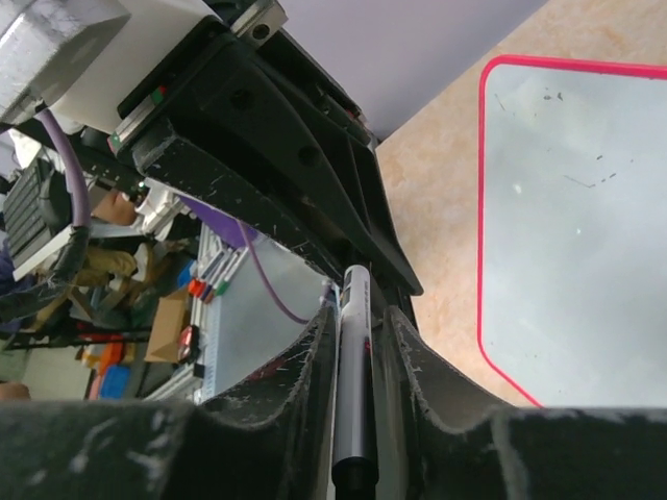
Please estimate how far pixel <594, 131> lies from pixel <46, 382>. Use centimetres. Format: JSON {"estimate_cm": 499.0}
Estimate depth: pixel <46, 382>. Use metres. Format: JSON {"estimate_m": 4.242}
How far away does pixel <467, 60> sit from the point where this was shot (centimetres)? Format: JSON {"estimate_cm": 76.6}
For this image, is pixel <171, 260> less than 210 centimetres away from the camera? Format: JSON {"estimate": false}
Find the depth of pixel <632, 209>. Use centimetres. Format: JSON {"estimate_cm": 24.9}
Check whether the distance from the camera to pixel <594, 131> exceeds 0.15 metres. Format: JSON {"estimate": true}
